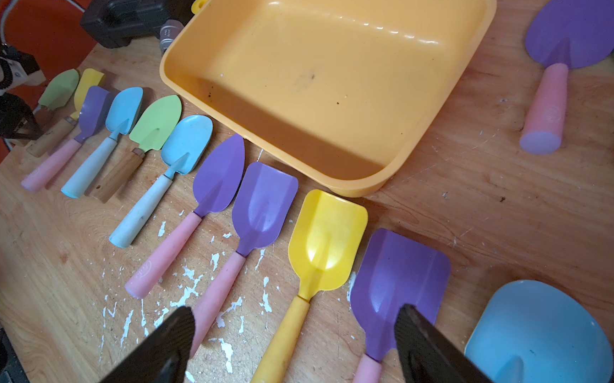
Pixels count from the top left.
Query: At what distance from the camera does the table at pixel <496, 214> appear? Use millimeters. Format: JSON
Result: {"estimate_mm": 234}
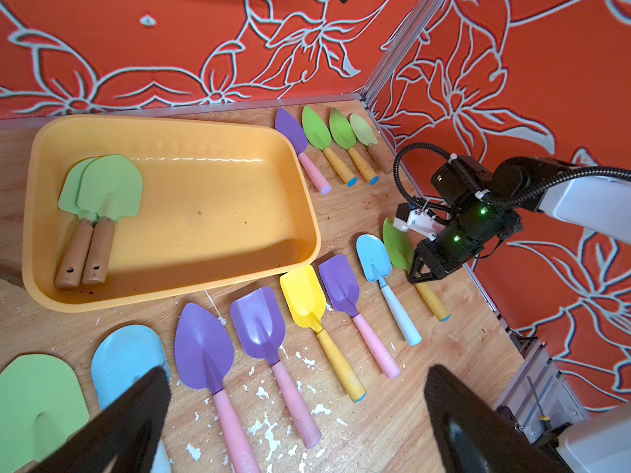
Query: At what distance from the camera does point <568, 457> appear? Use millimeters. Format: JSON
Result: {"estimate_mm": 406}
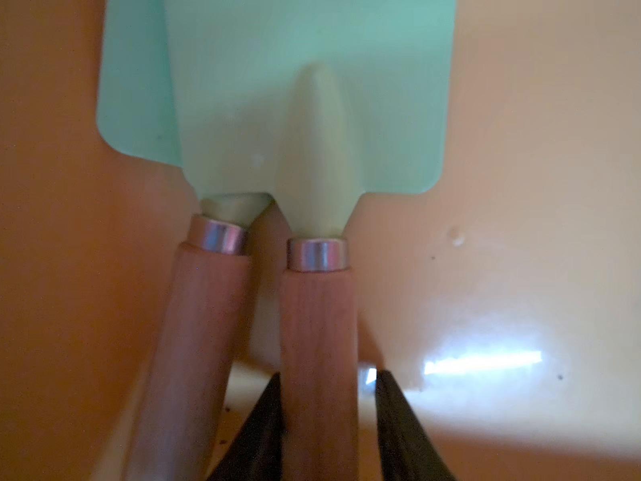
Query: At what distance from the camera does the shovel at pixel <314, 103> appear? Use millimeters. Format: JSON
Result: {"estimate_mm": 70}
